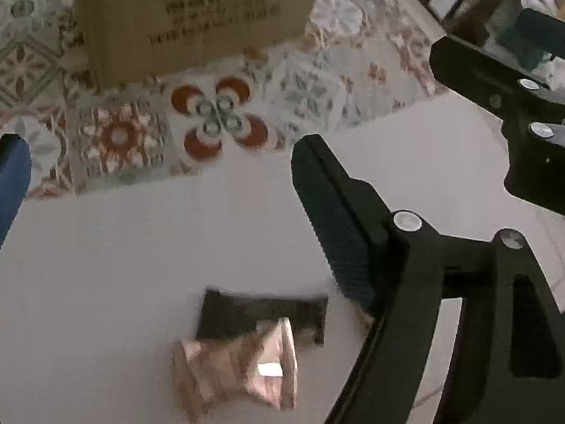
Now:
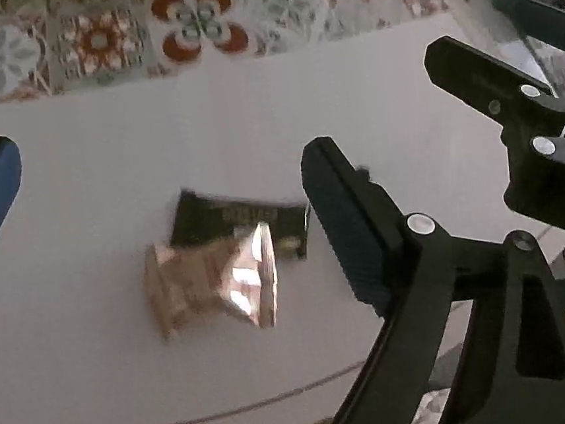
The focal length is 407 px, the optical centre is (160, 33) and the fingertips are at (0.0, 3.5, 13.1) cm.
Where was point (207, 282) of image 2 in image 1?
[233, 375]
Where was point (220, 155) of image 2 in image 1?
[243, 253]
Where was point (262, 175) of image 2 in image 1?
[282, 271]
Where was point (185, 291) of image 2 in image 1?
[212, 382]
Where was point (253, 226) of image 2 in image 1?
[275, 320]
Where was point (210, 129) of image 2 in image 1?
[232, 228]
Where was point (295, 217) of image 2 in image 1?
[313, 309]
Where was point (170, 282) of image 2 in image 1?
[198, 374]
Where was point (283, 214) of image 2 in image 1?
[302, 307]
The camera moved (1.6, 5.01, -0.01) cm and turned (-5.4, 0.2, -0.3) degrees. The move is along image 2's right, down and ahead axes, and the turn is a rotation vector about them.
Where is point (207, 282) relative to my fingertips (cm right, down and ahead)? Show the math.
Match in image 1: (233, 375)
Lens distortion: too large to triangulate
Depth by eye: about 19.6 cm
Right of the camera: about 2.6 cm
Down from the camera: about 14.0 cm
Offset = (right, down, depth) - fingertips = (2.6, 14.0, 19.6) - (0.0, 3.5, 13.1) = (2.6, 10.5, 6.5) cm
Would the fingertips close on that exact spot? no
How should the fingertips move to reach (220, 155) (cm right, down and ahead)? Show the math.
Match in image 1: (243, 253)
Lens distortion: too large to triangulate
Depth by eye: about 28.1 cm
Right of the camera: about 4.3 cm
Down from the camera: about 8.8 cm
Offset = (right, down, depth) - fingertips = (4.3, 8.8, 28.1) - (0.0, 3.5, 13.1) = (4.3, 5.3, 15.0) cm
Would the fingertips close on that exact spot? no
